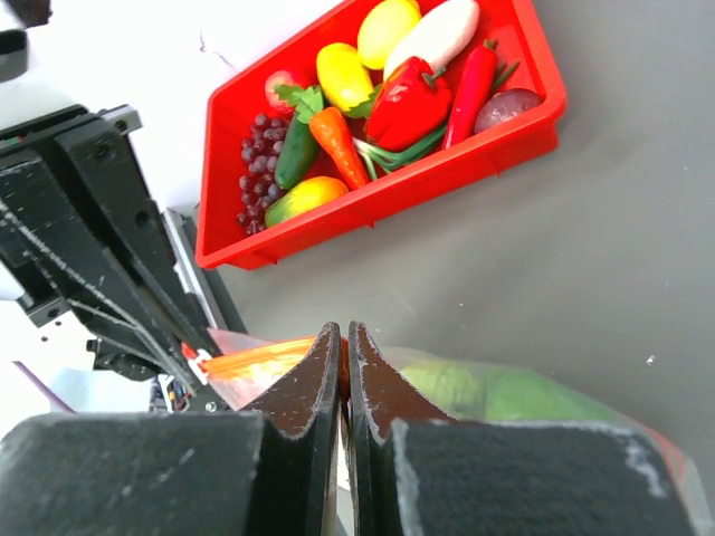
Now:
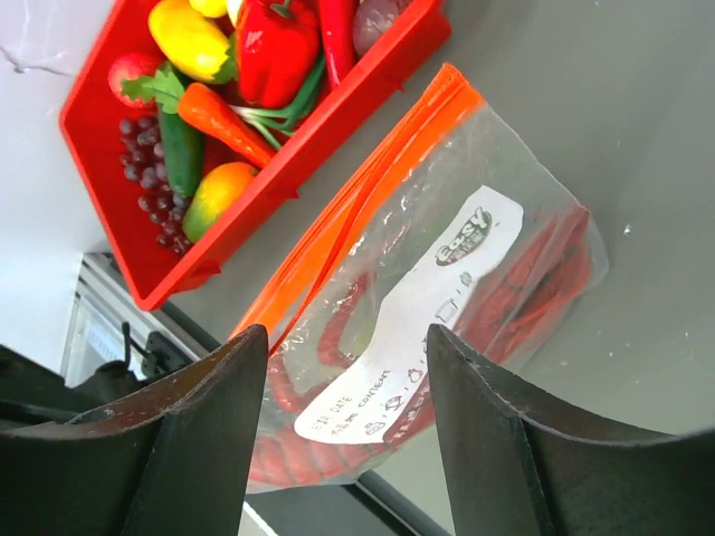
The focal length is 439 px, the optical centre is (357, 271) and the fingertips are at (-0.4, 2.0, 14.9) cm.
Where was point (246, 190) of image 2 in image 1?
[331, 202]
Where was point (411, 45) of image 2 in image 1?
[520, 141]
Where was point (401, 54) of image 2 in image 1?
[508, 145]
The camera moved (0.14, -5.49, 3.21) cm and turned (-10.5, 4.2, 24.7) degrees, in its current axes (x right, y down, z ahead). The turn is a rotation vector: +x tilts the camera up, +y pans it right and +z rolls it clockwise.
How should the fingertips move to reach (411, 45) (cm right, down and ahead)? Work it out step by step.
Match in image 1: (520, 141)
Lens distortion: small
Corrected for the turn = (520, 141) rotated by (10.5, -4.2, -24.7) degrees = (407, -2)
Shift in y = -2 − 45 = -47 px
Pixels from centre = -2 − 271 = -273 px
Depth = (focal length × move down − pixels from centre × move ahead) ÷ shift = (439 × (-5.49) − (-273) × 3.21) ÷ (-47) = (-2410.11 − (-876.33)) ÷ (-47) = -1533.78 ÷ (-47) = 32.6 cm
Right of the camera ≈ 4.1 cm
Down from the camera ≈ -17.0 cm
Offset = (right, down, depth) − fingertips = (4.1, -17.0, 32.6) − (-0.4, 2.0, 14.9) = (4.5, -19.0, 17.7) cm
Would the fingertips close on that exact spot? no
